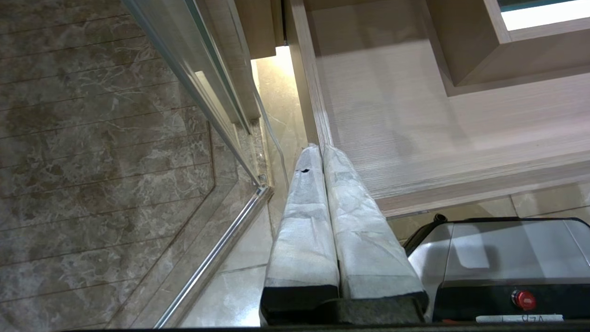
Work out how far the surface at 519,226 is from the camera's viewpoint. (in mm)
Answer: The depth is 481 mm.
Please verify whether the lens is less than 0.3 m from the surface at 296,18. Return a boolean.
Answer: False
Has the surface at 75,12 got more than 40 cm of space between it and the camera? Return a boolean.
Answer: True
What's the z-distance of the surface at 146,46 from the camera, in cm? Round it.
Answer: Roughly 86 cm.
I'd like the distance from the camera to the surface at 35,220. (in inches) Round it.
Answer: Close to 29 in.
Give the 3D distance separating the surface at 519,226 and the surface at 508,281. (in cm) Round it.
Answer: It's about 9 cm.
